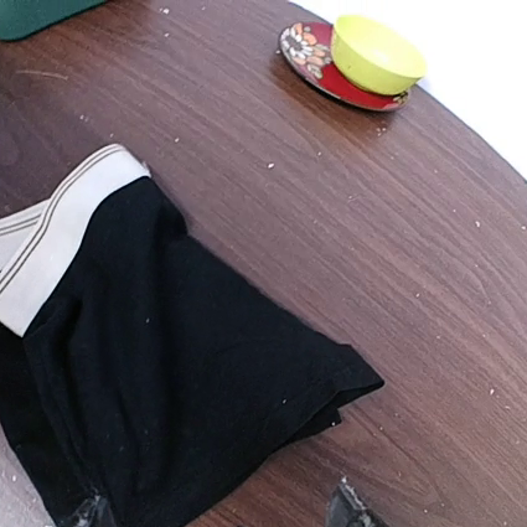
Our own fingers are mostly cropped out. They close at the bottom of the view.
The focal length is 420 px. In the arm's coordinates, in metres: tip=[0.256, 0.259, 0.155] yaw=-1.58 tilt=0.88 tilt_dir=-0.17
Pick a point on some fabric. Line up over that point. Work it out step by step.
Fabric: pixel (150, 378)
Going straight down, the gripper lands at: (174, 499)
Gap right in the image ≈ -0.015 m
Gap up in the image ≈ 0.070 m
Image right, in the arm's axes = (cos(yaw), sin(yaw)) = (cos(-1.58), sin(-1.58)) = (-0.009, -1.000)
Image up, in the arm's axes = (-sin(yaw), cos(yaw)) = (1.000, -0.009)
Move = gap right × image right + gap up × image up = -0.015 × (-0.009, -1.000) + 0.070 × (1.000, -0.009) = (0.070, 0.014) m
Target = tip + move = (0.256, 0.259) + (0.070, 0.014) = (0.326, 0.273) m
Length of the move = √(0.070² + 0.014²) = 0.071 m
Already lined up (within 0.02 m)? 0.071 ≥ 0.02, so no
